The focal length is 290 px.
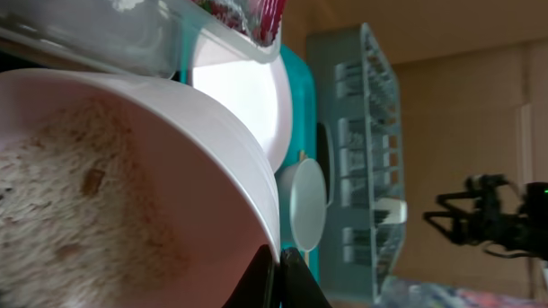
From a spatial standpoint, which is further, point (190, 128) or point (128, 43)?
point (128, 43)

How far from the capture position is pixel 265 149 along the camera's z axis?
36.6 cm

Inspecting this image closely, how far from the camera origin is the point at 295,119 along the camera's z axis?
46.3 centimetres

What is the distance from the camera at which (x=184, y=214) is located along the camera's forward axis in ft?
0.430

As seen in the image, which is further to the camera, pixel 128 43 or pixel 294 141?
pixel 294 141

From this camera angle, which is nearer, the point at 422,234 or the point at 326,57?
the point at 326,57

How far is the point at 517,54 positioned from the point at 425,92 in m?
0.260

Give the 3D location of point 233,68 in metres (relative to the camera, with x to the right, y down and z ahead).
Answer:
(-0.044, -0.092, 0.315)

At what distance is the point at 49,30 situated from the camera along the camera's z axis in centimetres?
16.8

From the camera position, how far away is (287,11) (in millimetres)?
467

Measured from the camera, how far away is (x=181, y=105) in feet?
0.280

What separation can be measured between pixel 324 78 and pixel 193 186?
0.442m

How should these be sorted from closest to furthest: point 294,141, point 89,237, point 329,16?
1. point 89,237
2. point 294,141
3. point 329,16

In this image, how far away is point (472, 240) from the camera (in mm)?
527

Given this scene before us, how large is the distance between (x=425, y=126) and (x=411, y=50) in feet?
0.832

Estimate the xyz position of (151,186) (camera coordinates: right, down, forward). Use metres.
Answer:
(-0.054, 0.014, 0.129)

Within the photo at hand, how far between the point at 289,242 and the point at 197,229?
24.9cm

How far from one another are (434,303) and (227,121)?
1.123 meters

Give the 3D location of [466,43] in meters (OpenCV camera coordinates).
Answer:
(0.556, -0.319, 0.828)

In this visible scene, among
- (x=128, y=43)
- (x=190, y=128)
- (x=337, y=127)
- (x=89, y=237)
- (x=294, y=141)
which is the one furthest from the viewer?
(x=337, y=127)

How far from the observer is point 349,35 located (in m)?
0.501

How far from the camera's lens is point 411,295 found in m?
0.977

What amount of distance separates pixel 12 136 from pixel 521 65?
3.711ft
